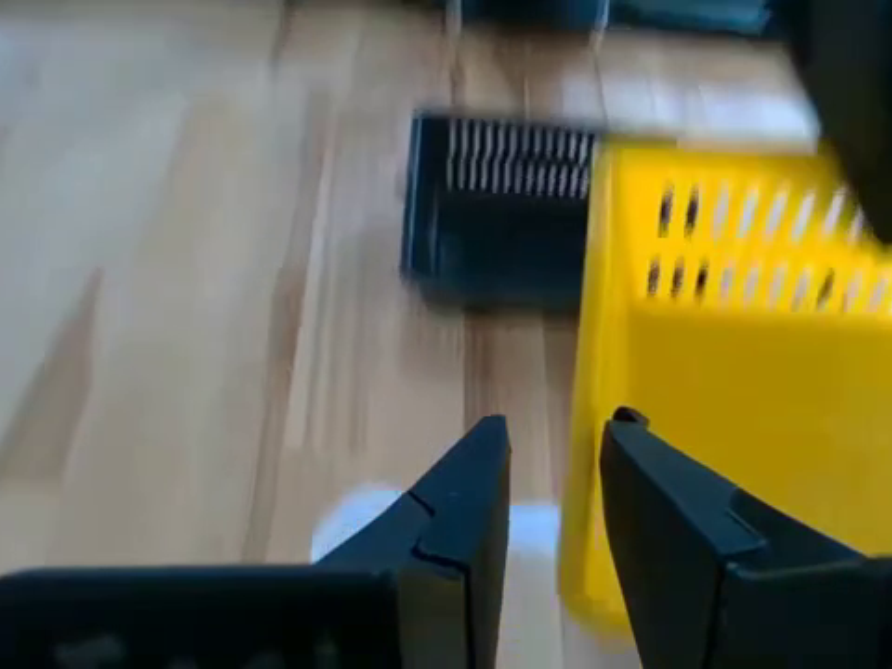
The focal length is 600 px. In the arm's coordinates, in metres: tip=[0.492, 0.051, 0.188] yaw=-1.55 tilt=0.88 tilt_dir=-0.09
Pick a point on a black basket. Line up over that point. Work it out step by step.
Black basket: at (497, 207)
Going straight down, the gripper lands at: (471, 579)
Gap right in the image ≈ 0.009 m
Gap up in the image ≈ 0.211 m
Image right, in the arm's axes = (cos(yaw), sin(yaw)) = (cos(-1.55), sin(-1.55)) = (0.021, -1.000)
Image up, in the arm's axes = (-sin(yaw), cos(yaw)) = (1.000, 0.021)
Move = gap right · image right + gap up · image up = 0.009 · (0.021, -1.000) + 0.211 · (1.000, 0.021) = (0.211, -0.005) m
New position = tip + move = (0.492, 0.051) + (0.211, -0.005) = (0.703, 0.046) m
Distance to move = √(0.211² + (-0.005)²) = 0.211 m
Lined up to begin with (within 0.02 m)? 0.211 ≥ 0.02, so no
